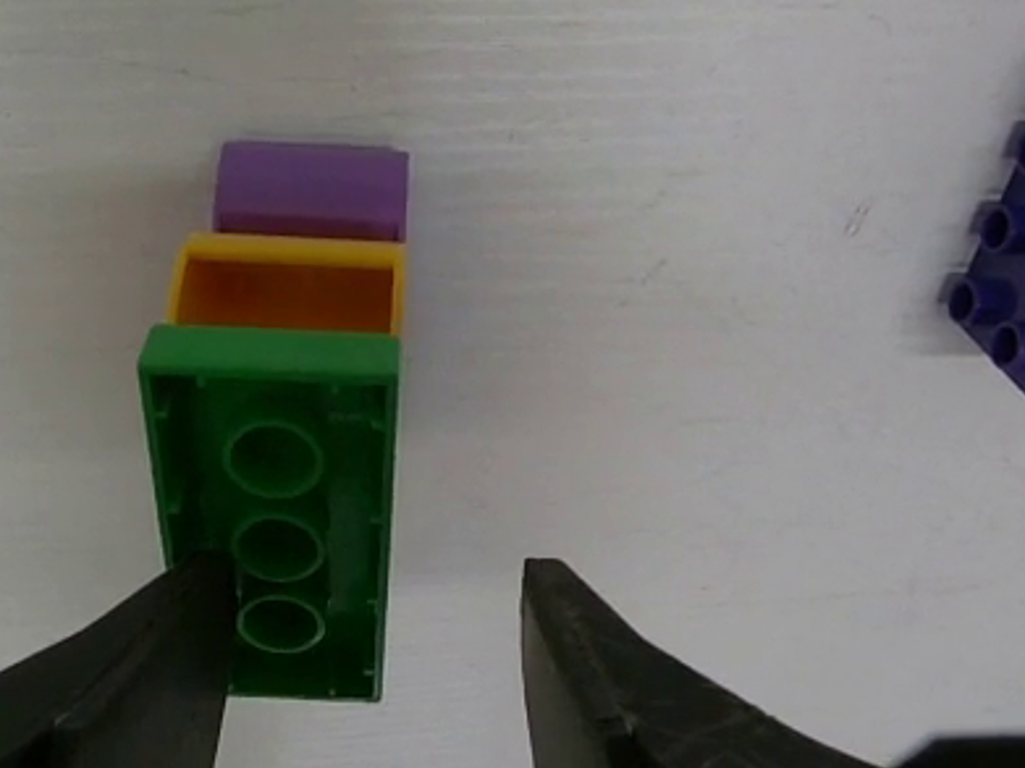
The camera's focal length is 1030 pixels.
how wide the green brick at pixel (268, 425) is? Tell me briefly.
roughly 0.031 meters
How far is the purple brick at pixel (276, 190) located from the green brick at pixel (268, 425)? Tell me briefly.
Just about 0.056 meters.
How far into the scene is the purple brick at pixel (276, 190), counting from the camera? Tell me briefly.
Close to 0.168 meters.
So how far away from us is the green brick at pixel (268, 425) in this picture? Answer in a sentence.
Its depth is about 0.128 meters.
